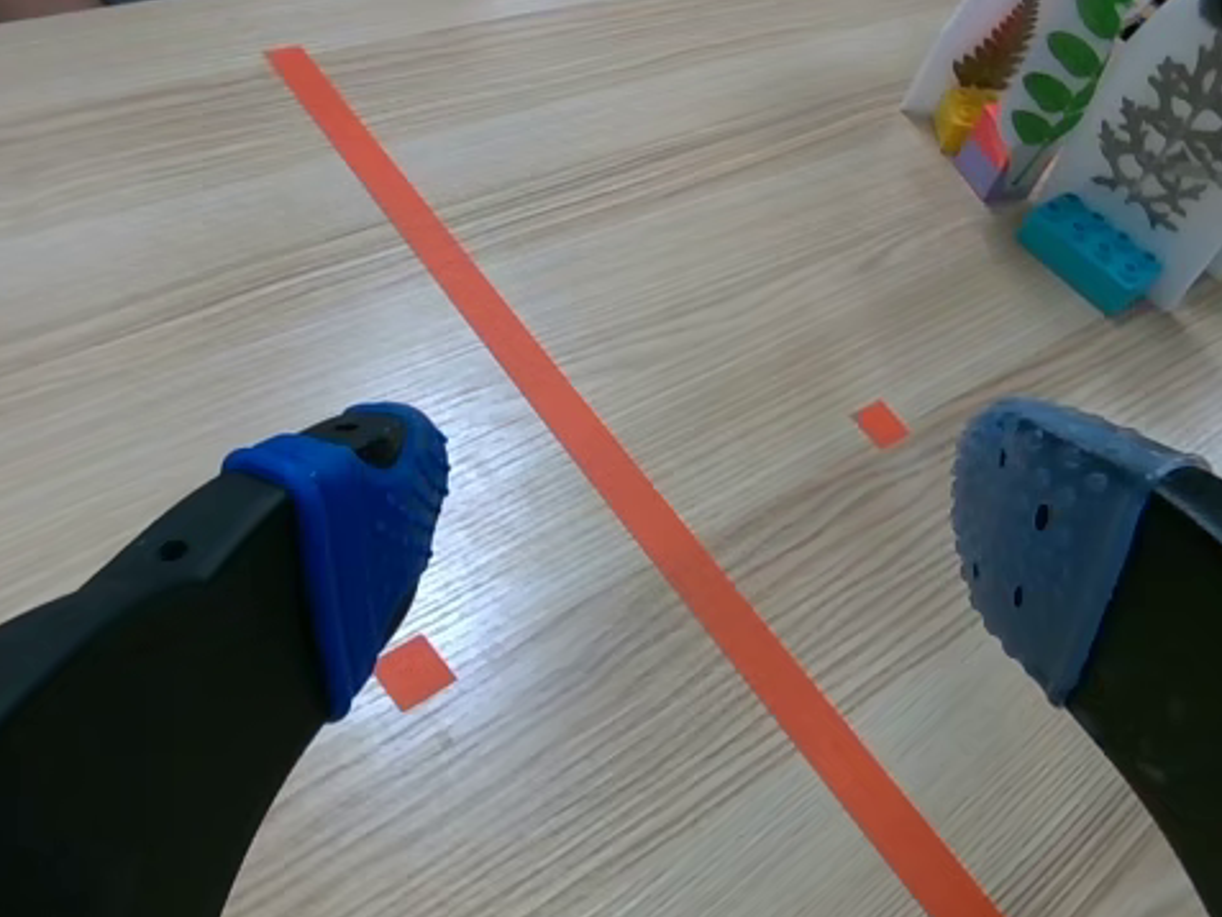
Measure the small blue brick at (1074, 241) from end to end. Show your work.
True span ≈ 6.6 cm
Edge pixels: (1035, 211), (1140, 293)
Span in the image = √((1140 − 1035)² + (293 − 211)²) = 133 px
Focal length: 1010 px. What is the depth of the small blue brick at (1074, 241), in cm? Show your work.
Depth = focal length × true span / span in the image = 1010 × 6.6 / 133 = 50.1 cm
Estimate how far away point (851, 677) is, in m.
0.346
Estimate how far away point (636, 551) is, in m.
0.362
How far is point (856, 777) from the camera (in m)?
0.323
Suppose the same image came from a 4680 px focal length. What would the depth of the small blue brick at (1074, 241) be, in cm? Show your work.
Depth = focal length × true span / span in the image = 4680 × 6.6 / 133 = 232.2 cm
